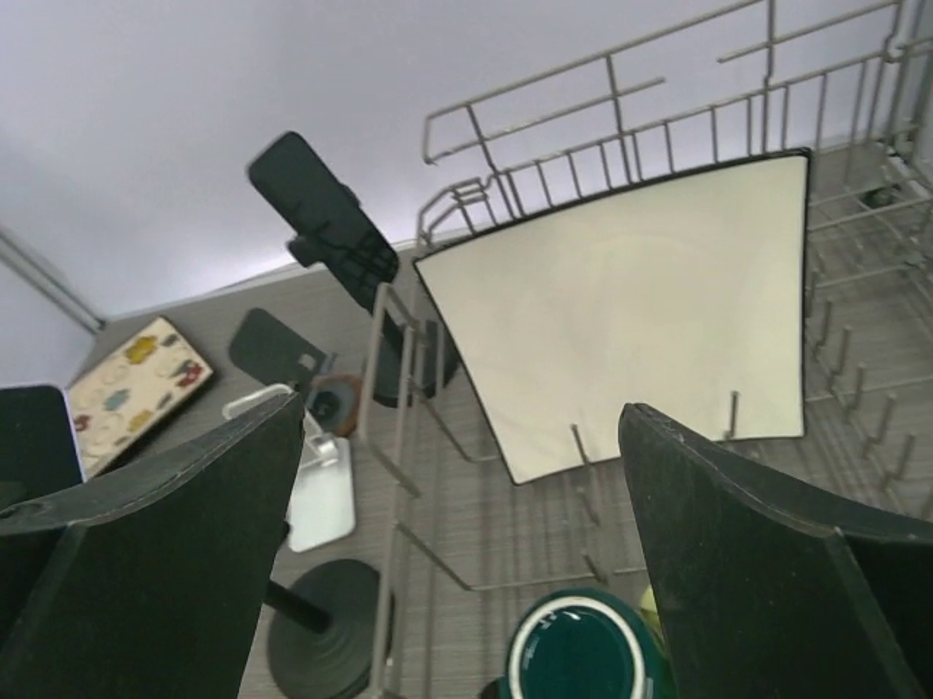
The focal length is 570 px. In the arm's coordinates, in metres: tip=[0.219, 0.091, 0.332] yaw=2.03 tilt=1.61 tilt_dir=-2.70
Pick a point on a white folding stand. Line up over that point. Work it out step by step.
White folding stand: pixel (322, 513)
Where the gripper would land: (594, 632)
Offset right in the picture ≈ -0.253 m
Offset up in the picture ≈ 0.160 m
Picture right, in the arm's axes = (cos(yaw), sin(yaw)) = (cos(2.03), sin(2.03)) = (-0.443, 0.896)
Picture up, in the arm's axes = (-sin(yaw), cos(yaw)) = (-0.896, -0.443)
Move = offset right * picture right + offset up * picture up = -0.253 * (-0.443, 0.896) + 0.160 * (-0.896, -0.443) = (-0.031, -0.298) m
Goal = tip + move = (0.219, 0.091) + (-0.031, -0.298) = (0.188, -0.207) m
Length of the move = sqrt((-0.031)^2 + (-0.298)^2) = 0.300 m
Lined up before the move (within 0.02 m)? 0.300 >= 0.02, so no
